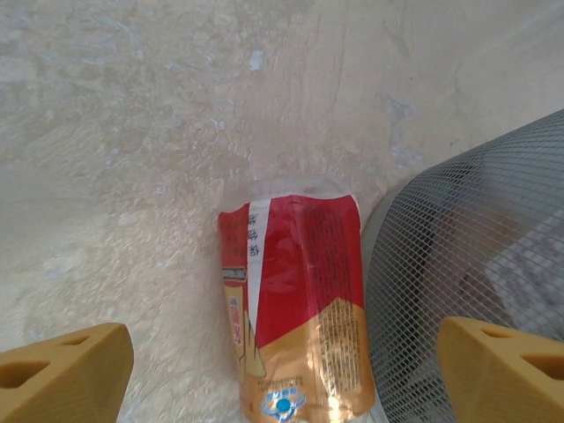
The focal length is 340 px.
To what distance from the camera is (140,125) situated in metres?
0.173

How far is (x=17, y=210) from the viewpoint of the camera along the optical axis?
0.143 meters

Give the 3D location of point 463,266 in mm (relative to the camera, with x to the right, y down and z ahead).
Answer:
(81, 25, 149)

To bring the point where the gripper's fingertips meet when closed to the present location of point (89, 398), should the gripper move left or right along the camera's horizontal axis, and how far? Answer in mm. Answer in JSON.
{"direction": "left", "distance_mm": 44}

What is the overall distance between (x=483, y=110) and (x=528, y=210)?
22.3 centimetres

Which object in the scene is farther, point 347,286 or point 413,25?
point 413,25

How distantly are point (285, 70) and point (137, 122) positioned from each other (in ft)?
0.327

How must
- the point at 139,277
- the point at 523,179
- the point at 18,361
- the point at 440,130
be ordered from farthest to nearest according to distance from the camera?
the point at 440,130 > the point at 139,277 > the point at 523,179 > the point at 18,361

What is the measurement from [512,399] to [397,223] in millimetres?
136

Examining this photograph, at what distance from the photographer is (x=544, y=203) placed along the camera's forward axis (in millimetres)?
123

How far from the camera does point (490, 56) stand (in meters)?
0.333

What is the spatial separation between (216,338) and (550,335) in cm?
13.5

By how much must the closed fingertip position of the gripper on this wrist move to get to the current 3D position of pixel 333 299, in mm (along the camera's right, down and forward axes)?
(20, 0, 39)

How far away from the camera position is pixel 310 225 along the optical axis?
0.133m

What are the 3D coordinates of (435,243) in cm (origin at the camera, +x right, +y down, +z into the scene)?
(7.6, 1.7, 16.5)

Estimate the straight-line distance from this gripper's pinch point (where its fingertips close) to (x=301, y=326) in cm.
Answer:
3.6

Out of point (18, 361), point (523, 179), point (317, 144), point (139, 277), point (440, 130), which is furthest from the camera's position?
point (440, 130)

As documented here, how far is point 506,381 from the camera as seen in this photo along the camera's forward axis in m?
0.064

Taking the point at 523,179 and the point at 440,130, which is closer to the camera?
the point at 523,179

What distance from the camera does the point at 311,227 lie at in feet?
0.437

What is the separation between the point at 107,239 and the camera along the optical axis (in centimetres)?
15.6

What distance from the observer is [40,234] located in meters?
0.145

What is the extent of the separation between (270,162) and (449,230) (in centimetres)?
10.2

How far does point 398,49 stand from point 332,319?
9.15 inches

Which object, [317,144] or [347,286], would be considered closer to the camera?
[347,286]

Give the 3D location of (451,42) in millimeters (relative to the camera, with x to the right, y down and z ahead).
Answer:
(156, -150, 307)

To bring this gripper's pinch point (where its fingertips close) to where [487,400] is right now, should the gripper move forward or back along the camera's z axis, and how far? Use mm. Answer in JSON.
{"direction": "back", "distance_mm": 24}
